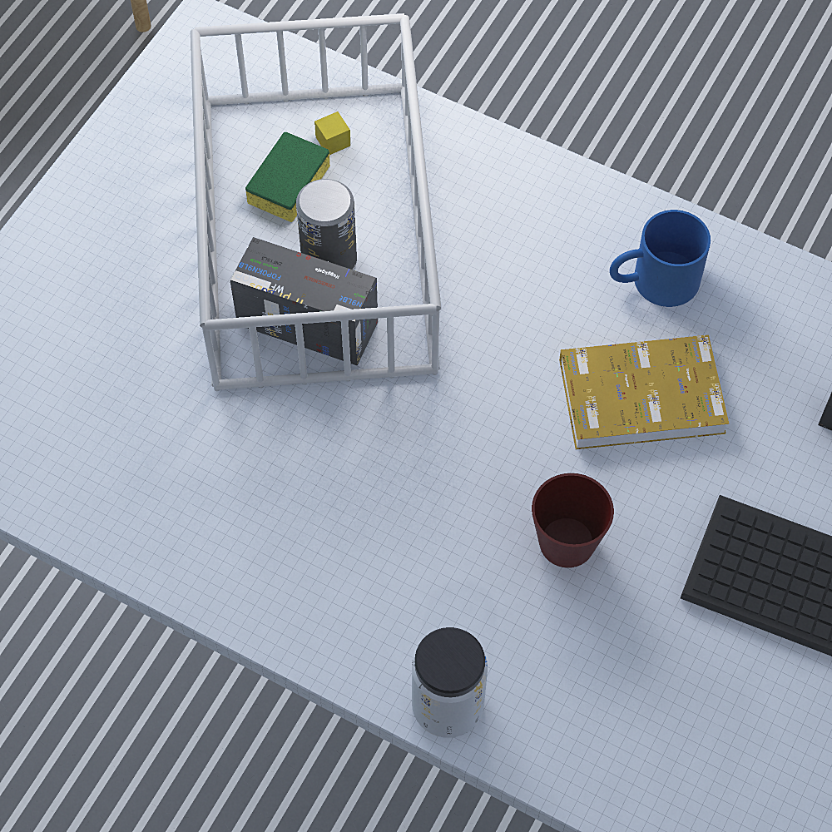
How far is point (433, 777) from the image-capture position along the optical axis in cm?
257.1

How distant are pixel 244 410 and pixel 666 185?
1.273m

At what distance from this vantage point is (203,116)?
2.129 meters

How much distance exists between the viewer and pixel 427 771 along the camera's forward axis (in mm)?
2575

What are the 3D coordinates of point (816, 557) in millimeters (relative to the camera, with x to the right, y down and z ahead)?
(432, 153, 1935)

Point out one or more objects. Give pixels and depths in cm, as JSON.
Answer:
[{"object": "can", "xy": [327, 222], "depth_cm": 202.1}, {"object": "jar", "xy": [448, 682], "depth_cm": 174.6}]

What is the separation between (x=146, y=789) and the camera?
256.2cm

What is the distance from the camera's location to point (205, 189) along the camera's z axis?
2.099 metres

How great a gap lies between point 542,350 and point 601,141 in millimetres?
1132

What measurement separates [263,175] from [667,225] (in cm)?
48.7

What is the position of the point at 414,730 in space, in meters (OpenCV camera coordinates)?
(-0.001, 0.325, 1.858)

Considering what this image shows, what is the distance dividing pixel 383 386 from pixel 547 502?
252 mm

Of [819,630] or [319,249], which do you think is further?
[319,249]

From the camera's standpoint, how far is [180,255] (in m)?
2.145

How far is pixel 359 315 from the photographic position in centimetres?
193.9

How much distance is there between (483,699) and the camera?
1.821 metres

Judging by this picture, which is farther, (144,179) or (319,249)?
(144,179)
